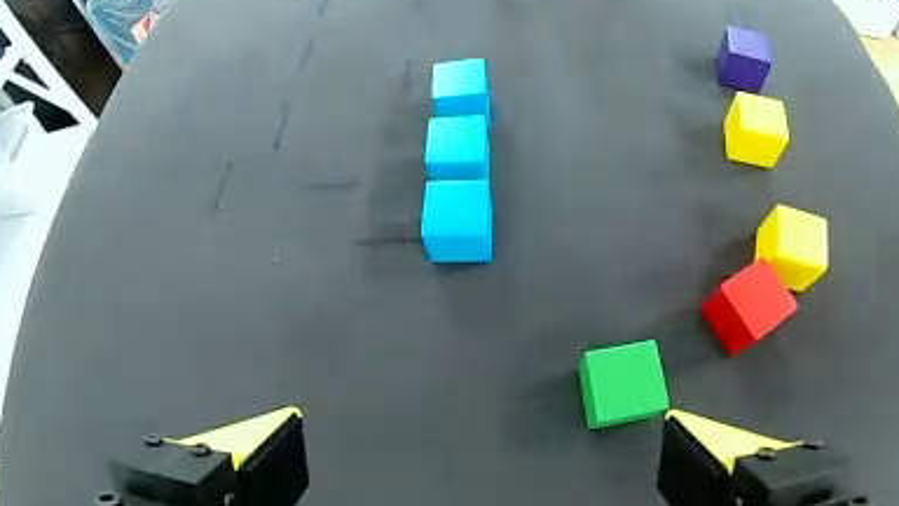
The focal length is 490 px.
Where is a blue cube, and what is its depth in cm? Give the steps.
Position in the image: (455, 204)
Endpoints: (457, 181), (457, 261)
Size in pixels = 261 − 181 = 80 px
Actual size ≈ 3.8 cm
Distance = focal length × actual size / size in pixels = 490 × 3.8 / 80 = 23.3 cm
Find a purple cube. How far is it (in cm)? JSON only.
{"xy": [747, 50], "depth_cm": 26.5}
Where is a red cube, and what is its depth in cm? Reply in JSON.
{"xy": [752, 303], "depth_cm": 19.3}
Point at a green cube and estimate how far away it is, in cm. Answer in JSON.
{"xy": [623, 378], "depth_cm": 18.6}
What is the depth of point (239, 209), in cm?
27.7
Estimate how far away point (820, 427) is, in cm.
18.8
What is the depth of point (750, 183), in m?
0.255
